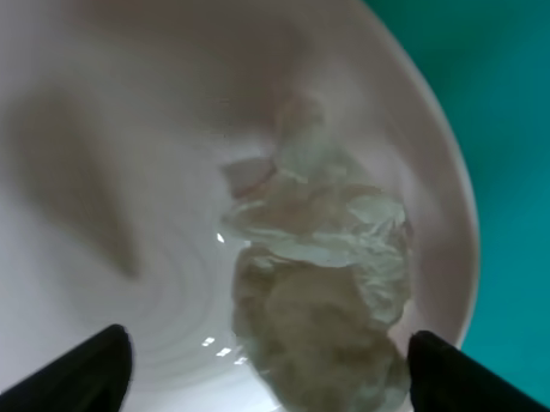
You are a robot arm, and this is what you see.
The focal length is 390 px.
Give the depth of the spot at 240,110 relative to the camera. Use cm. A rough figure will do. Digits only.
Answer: 8
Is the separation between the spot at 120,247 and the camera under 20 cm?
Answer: Yes
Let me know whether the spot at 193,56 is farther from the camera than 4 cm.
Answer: Yes
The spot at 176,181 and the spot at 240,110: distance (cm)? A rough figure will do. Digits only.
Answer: 2
